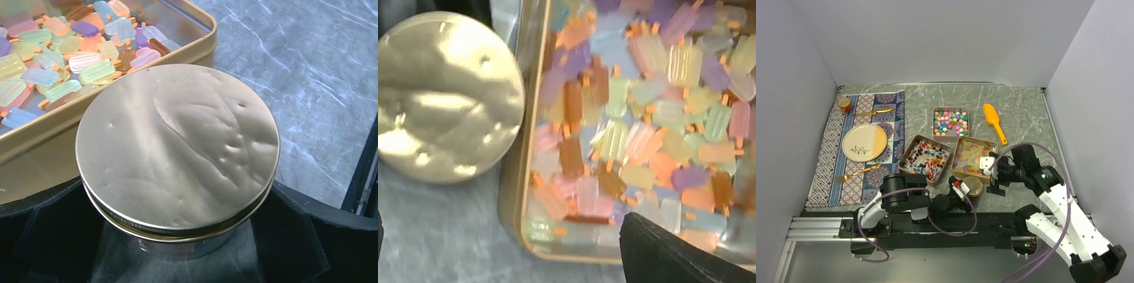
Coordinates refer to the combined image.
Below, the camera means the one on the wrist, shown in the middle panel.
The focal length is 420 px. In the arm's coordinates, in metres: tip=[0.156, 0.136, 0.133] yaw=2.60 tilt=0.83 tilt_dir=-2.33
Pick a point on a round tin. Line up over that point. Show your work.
Round tin: at (443, 96)
Going straight down, the gripper lands at: (462, 184)
Offset right in the image ≈ -0.015 m
Offset up in the image ≈ 0.050 m
Image right, in the arm's axes = (cos(yaw), sin(yaw)) = (cos(2.60), sin(2.60)) = (-0.857, 0.516)
Image up, in the arm's axes = (-sin(yaw), cos(yaw)) = (-0.516, -0.857)
Move = offset right × image right + offset up × image up = -0.015 × (-0.857, 0.516) + 0.050 × (-0.516, -0.857) = (-0.013, -0.051) m
New position = tip + move = (0.156, 0.136) + (-0.013, -0.051) = (0.143, 0.085) m
Distance to move = √((-0.013)² + (-0.051)²) = 0.053 m
Lined up already (within 0.02 m)? 0.053 ≥ 0.02, so no
